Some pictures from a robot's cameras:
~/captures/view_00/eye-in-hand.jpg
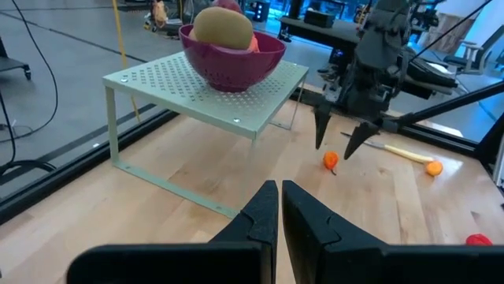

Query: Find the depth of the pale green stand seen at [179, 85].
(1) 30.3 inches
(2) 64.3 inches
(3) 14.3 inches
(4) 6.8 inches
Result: (3)
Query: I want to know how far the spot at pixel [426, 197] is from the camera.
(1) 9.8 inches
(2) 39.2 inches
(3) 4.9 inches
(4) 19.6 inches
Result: (4)
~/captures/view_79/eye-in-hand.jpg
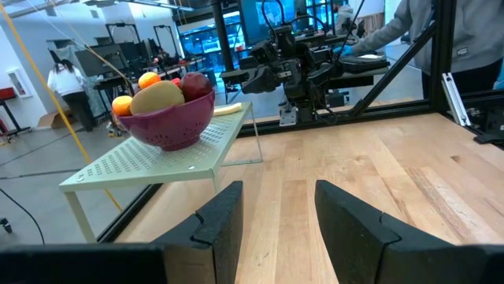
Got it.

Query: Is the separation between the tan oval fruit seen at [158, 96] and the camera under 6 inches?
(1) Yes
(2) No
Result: (2)
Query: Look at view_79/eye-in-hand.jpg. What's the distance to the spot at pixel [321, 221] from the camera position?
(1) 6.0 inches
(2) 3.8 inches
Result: (2)
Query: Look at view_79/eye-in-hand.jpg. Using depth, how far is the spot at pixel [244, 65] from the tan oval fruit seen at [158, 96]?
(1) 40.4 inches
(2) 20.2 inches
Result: (1)
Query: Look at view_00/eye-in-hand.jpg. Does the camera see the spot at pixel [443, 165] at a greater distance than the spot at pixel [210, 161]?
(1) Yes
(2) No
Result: (1)
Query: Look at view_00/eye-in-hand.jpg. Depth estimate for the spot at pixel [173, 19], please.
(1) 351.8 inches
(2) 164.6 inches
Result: (2)
